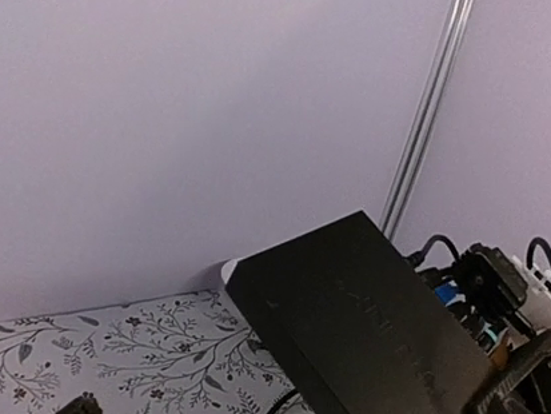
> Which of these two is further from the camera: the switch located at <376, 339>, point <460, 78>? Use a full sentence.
In this photo, of the switch located at <376, 339> and point <460, 78>, the more distant one is point <460, 78>.
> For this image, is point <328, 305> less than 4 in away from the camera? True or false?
false
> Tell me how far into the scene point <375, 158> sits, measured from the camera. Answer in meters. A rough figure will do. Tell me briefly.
The camera sees point <375, 158> at a depth of 0.81 m.
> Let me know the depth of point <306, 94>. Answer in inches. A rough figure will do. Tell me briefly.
In camera coordinates, point <306, 94> has a depth of 25 in.
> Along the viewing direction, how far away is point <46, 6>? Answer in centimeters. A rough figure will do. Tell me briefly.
Point <46, 6> is at a depth of 36 cm.
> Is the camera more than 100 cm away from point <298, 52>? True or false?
false
